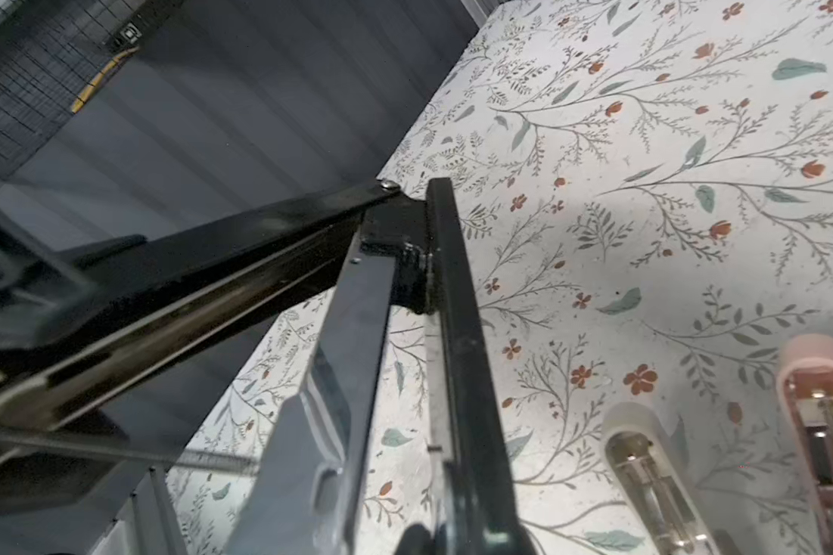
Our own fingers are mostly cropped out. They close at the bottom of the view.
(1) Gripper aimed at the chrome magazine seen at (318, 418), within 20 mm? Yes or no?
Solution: no
